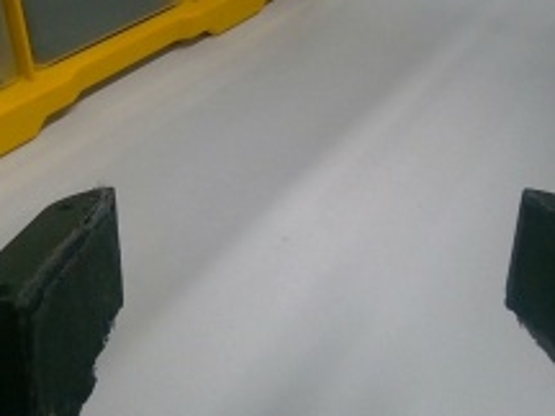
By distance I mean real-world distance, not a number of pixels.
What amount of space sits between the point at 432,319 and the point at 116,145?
173mm

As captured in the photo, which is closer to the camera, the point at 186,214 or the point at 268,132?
the point at 186,214

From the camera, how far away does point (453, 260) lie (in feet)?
0.854

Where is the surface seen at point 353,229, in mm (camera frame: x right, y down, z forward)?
(36, 10, 265)

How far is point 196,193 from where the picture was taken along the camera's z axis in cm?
26.7

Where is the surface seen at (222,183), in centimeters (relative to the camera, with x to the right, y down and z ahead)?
(-2.7, -1.2, 27.4)

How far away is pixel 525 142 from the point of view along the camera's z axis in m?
0.329

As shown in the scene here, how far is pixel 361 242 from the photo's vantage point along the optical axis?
0.853 ft

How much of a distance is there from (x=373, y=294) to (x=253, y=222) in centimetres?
6.3

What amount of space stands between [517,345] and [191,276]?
0.138 metres

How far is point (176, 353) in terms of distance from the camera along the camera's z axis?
21.1cm

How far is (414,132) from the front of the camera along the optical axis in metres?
0.322

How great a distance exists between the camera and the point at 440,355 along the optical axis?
226mm

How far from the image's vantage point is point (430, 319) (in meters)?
0.237

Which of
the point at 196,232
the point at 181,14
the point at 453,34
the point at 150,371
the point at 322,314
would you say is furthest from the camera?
the point at 453,34

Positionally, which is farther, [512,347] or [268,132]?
[268,132]

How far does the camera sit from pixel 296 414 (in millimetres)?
202

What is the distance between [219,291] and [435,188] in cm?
13.0

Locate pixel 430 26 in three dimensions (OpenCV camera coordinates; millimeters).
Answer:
(113, -134, 410)

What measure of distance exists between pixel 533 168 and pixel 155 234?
21.1 centimetres

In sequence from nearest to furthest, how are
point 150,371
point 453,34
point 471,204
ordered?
point 150,371 < point 471,204 < point 453,34

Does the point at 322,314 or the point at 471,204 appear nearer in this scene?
the point at 322,314

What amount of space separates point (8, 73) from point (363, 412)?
0.220 metres
